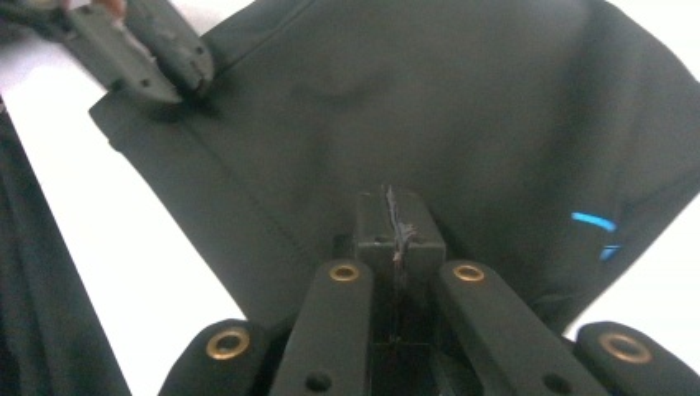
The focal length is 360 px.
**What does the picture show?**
A wrist-camera view looks down over dark gripper parts at a dark piece of fabric with small blue marks, spread on a white surface, with another gripper at the upper left.

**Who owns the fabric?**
The photo doesn't show who owns it, so I can't tell.

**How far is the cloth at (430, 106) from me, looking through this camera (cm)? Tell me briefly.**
Approximately 15 cm.

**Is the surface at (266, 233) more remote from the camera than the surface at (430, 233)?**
Yep.

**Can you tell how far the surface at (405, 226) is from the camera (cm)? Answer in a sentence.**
The surface at (405, 226) sits about 8 cm away.

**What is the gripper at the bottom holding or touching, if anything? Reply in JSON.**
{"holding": null, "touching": "unclear; its tips are hidden from view over the dark fabric"}

